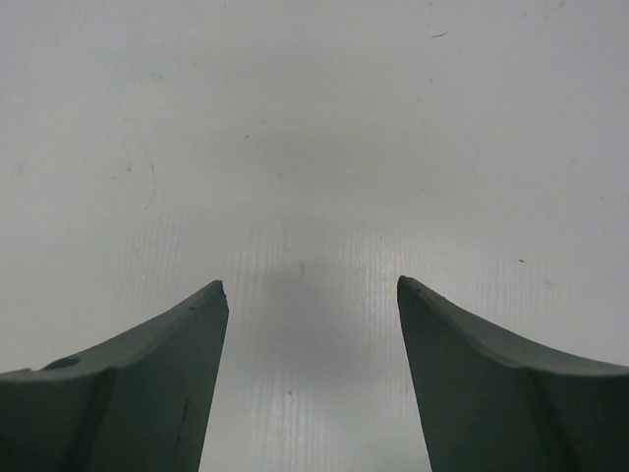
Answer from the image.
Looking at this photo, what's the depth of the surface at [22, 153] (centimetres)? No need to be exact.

27 centimetres.

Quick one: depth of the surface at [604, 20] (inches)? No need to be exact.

11 inches.

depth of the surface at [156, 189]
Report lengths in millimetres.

Around 270 millimetres.

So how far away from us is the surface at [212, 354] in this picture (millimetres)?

It's 128 millimetres away.

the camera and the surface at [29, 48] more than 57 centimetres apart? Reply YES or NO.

NO

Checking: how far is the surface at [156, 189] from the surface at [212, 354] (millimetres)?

roughly 178 millimetres

